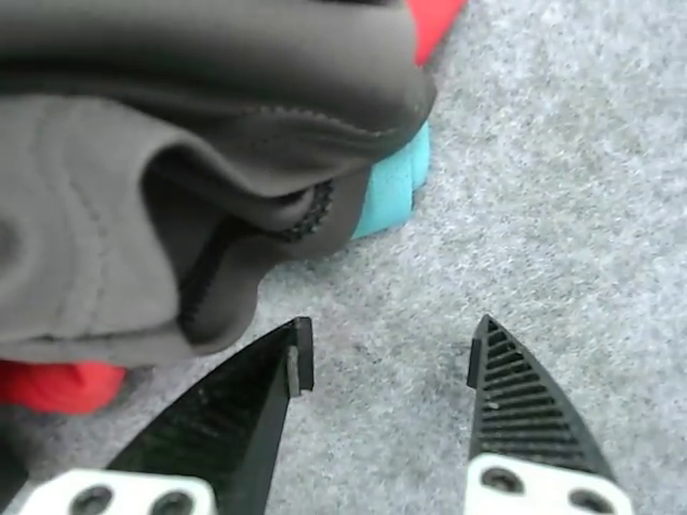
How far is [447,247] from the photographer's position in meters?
0.141

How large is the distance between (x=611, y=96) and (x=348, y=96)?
0.100 m

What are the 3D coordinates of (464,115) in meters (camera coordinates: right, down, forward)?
(0.037, -0.038, 0.136)

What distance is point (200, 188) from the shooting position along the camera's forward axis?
91 millimetres

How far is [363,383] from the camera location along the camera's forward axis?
145mm

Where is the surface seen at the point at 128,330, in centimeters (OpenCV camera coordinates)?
(-3.1, 1.2, 7.5)

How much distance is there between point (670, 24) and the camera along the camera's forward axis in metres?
0.137

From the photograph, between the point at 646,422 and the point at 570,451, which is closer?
the point at 570,451

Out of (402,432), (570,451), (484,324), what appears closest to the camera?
(570,451)

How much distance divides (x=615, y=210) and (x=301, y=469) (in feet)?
0.394

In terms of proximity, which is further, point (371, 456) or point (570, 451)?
point (371, 456)

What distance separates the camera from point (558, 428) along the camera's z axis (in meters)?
0.087

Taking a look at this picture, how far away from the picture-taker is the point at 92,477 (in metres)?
0.069

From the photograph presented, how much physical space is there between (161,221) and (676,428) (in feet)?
0.549

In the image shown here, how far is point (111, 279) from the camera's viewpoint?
0.070 meters

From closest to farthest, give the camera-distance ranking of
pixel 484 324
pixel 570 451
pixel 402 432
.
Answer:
pixel 570 451
pixel 484 324
pixel 402 432

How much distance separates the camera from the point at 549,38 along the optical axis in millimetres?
135

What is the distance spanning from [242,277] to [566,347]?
0.100 metres

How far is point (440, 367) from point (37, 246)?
11.1 centimetres

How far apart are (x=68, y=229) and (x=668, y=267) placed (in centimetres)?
15.8

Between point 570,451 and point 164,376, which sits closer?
point 570,451

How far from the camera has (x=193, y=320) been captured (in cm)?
9.9

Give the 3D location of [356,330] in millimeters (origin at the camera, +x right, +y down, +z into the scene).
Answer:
(7, 23, 142)
